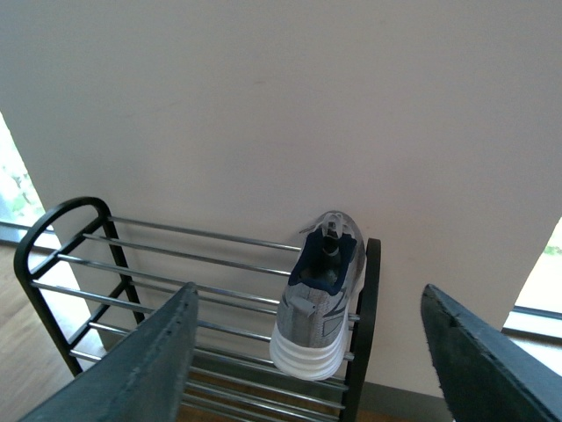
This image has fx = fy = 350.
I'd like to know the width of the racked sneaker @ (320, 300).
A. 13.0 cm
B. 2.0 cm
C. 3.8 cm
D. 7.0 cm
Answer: D
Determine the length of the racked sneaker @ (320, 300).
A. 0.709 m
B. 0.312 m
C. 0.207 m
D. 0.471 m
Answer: C
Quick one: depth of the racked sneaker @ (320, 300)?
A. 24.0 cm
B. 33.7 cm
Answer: B
